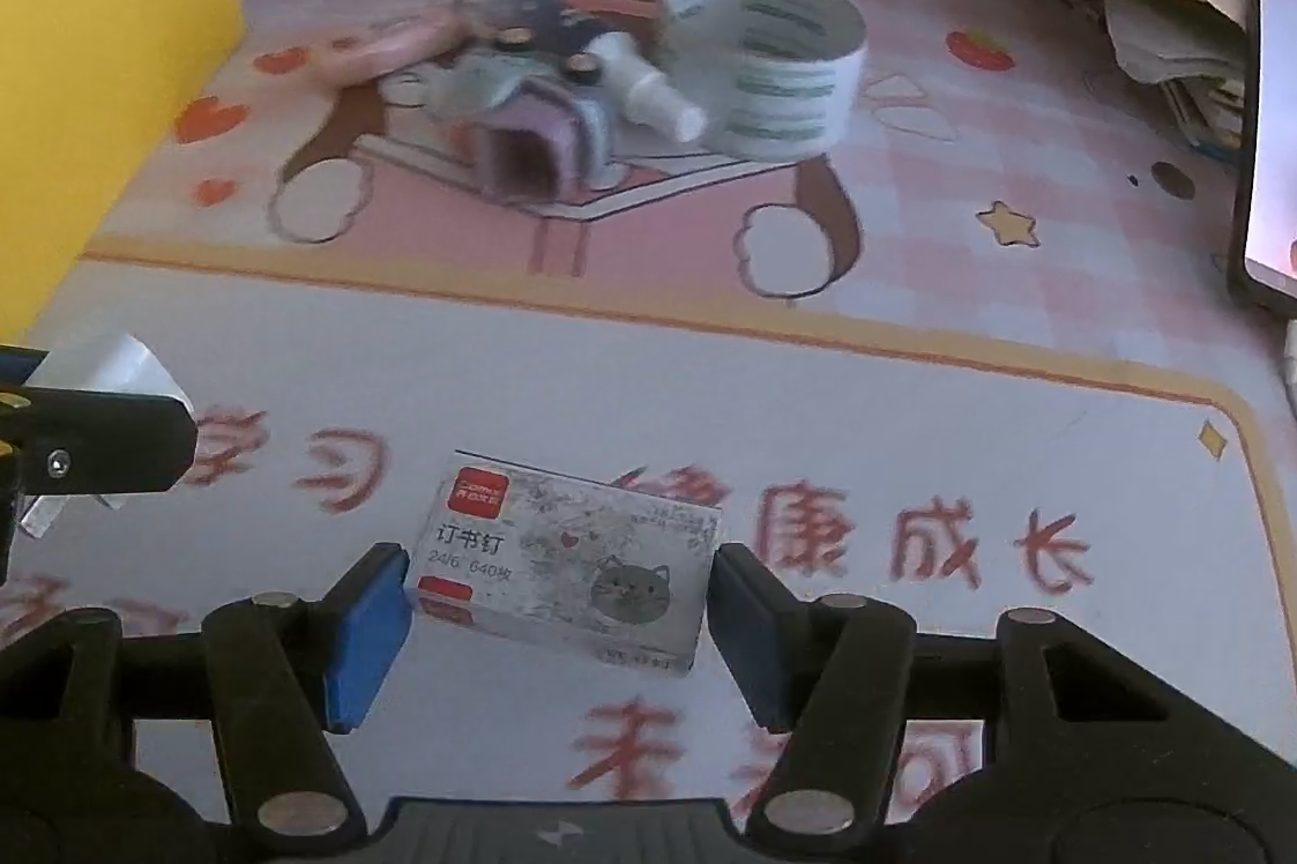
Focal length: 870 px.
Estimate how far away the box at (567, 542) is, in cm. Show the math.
Physical size ≈ 2.9 cm
Endpoints: (545, 644), (581, 480)
Size in pixels = √((581 - 545)² + (644 - 480)²) = 168 px
Depth = focal length · physical size / size in pixels = 870 · 2.9 / 168 = 15.0 cm
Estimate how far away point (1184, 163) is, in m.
0.327
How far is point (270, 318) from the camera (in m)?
0.259
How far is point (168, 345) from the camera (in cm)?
25.2
